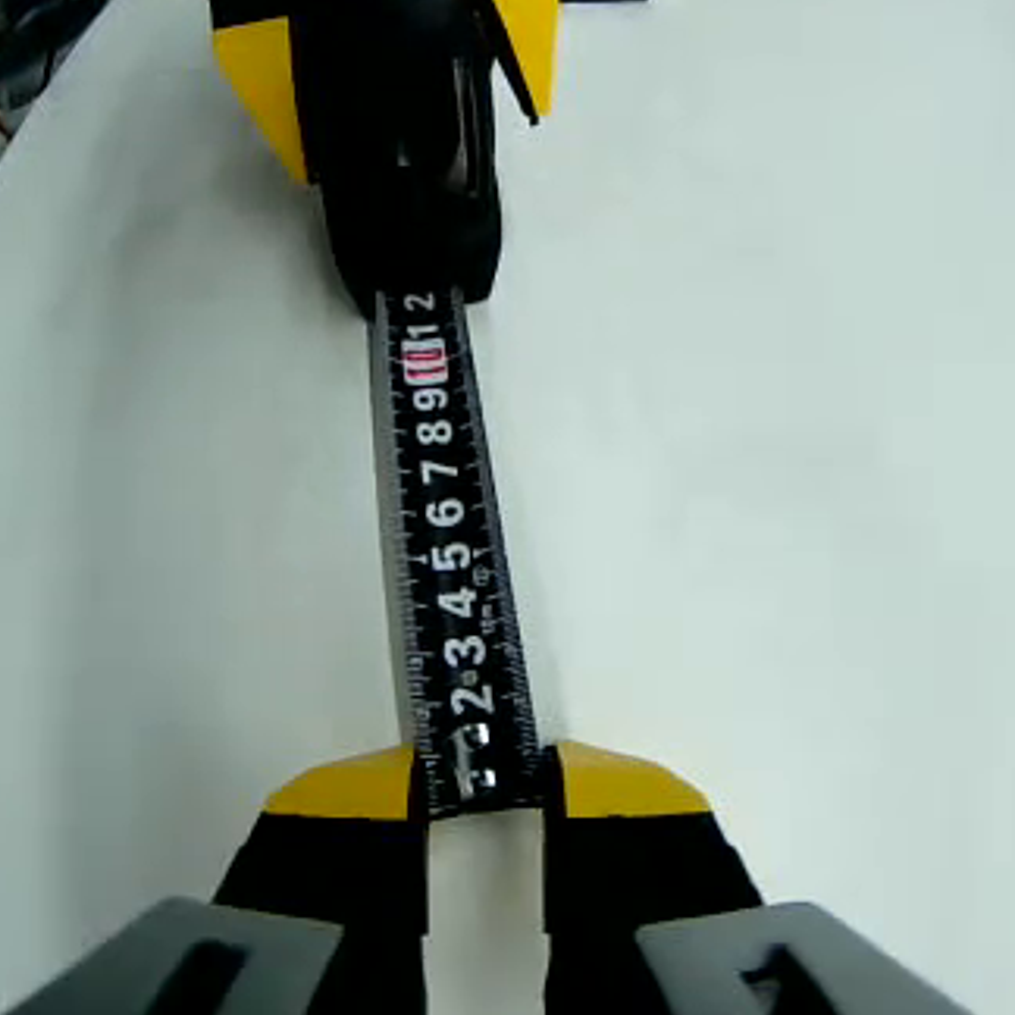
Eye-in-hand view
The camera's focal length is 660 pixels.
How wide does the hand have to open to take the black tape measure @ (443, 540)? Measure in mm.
24 mm
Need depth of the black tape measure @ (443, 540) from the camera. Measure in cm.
13.6 cm
